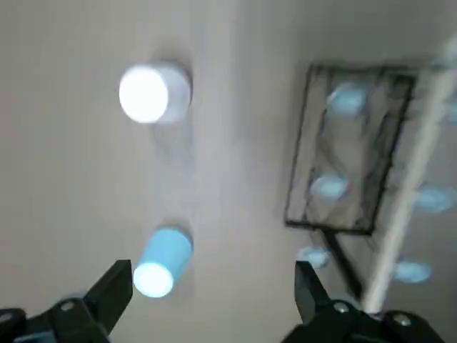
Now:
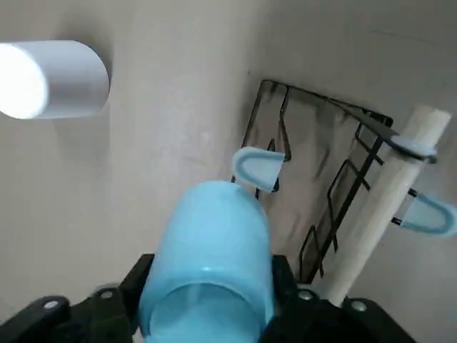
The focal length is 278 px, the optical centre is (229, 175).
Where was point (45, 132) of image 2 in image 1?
[145, 140]
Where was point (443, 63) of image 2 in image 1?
[448, 25]
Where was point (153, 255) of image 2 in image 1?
on the gripper
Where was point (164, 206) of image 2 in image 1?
[244, 182]
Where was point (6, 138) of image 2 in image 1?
[116, 150]
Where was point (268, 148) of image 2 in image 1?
[321, 118]
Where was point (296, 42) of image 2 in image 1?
[331, 34]
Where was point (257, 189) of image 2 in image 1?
[317, 153]
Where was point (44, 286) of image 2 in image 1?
hidden
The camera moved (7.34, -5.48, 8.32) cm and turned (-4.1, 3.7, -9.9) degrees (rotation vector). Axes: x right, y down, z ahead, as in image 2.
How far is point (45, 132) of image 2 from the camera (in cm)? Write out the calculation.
In image 1: (145, 140)
Lens distortion: small
Without the rotation = (145, 140) rotated by (4.1, -3.7, 9.9) degrees = (133, 103)
Disparity in x = 133 - 45 = 88 px
Pixels from centre = 133 - 229 = -96 px
Depth = (focal length * move right - pixels from centre * move ahead) / disparity = (278 * 7.34 - (-96) * 8.32) / 88 = (2040.52 - (-798.72)) / 88 = 2839.24 / 88 = 32.3 cm
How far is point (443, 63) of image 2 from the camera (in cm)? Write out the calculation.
In image 1: (448, 25)
Lens distortion: small
Without the rotation = (448, 25) rotated by (4.1, -3.7, 9.9) degrees = (451, 45)
Disparity in y = 45 - 63 = -18 px
Pixels from centre = 45 - 175 = -130 px
Depth = (focal length * move down - pixels from centre * move ahead) / disparity = (278 * (-5.48) - (-130) * 8.32) / (-18) = (-1523.44 - (-1081.6)) / (-18) = -441.84 / (-18) = 24.5 cm
